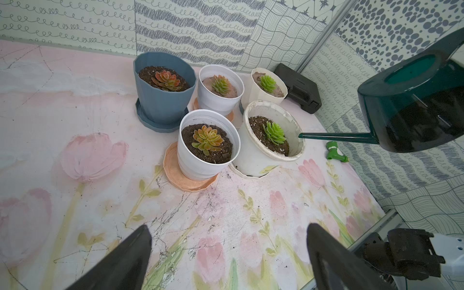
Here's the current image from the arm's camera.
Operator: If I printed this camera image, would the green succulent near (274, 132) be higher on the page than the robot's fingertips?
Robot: Yes.
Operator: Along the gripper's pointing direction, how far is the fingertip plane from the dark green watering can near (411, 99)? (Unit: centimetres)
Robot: 21.0 centimetres.
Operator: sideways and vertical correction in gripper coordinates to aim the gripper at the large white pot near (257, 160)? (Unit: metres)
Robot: Right by 0.065 metres, down by 0.120 metres.
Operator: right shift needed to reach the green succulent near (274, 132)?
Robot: Yes.
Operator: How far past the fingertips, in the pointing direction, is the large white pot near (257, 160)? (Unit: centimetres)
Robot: 25.5 centimetres.
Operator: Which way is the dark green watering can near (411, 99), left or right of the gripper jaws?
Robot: Right.
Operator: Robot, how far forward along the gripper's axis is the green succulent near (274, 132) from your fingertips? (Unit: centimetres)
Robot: 30.6 centimetres.
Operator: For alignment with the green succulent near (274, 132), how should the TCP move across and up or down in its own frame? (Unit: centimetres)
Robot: Right by 11.3 centimetres, down by 7.5 centimetres.
